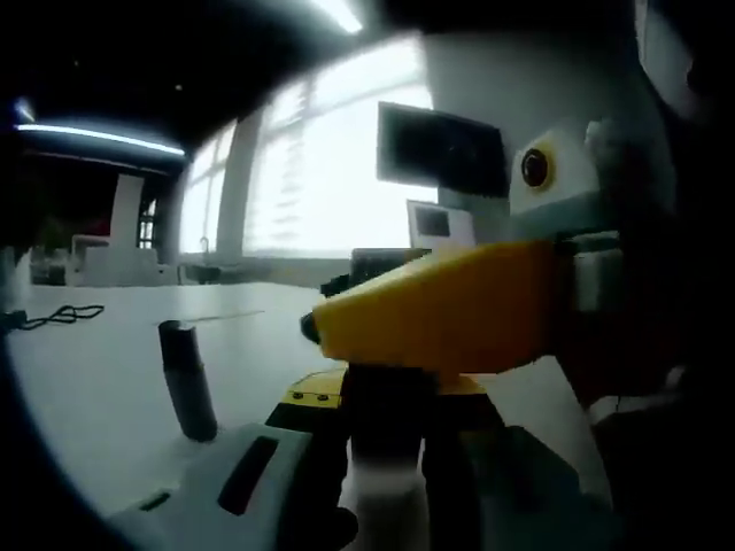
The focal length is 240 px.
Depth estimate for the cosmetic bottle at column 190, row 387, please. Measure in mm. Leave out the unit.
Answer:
105
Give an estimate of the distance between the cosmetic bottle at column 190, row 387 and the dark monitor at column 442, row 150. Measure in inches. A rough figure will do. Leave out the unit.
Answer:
42
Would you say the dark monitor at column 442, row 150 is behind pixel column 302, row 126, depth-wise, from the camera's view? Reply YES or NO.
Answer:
NO.
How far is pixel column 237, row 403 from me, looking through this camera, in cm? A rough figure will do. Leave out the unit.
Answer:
17
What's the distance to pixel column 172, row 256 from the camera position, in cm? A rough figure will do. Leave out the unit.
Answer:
321
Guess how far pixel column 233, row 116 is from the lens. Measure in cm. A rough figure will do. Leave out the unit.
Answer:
223
